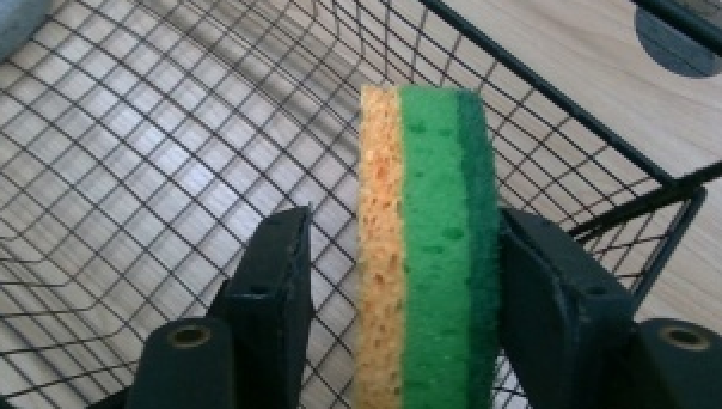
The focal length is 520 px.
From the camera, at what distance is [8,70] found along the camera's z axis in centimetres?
21.3

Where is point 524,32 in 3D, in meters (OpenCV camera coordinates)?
(0.073, -0.077, 0.233)

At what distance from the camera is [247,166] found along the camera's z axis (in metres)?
0.207

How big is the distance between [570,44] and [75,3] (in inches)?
8.54

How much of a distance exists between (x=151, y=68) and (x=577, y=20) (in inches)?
7.41

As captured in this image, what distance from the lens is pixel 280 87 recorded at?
0.216 m

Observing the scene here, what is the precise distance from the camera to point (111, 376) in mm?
181

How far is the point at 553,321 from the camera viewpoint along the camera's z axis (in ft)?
0.246

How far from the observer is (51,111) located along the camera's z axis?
20.9cm

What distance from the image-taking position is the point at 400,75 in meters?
0.221

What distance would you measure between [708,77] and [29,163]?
0.290 metres

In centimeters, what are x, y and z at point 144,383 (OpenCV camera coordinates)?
(-2.6, 2.1, 6.1)

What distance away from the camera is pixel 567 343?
0.235ft

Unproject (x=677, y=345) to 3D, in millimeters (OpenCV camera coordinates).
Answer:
(41, 18, 67)

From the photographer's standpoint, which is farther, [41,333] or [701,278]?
[701,278]

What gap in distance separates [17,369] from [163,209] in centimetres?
7.4

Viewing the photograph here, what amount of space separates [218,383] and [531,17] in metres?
0.224

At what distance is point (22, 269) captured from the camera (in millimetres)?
190

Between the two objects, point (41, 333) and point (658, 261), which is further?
point (41, 333)

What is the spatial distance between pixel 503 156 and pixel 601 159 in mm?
44

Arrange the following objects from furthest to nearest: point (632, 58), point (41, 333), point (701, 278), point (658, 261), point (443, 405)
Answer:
point (632, 58) → point (701, 278) → point (41, 333) → point (658, 261) → point (443, 405)

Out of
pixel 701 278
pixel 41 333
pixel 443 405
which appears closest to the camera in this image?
pixel 443 405

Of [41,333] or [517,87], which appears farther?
[517,87]
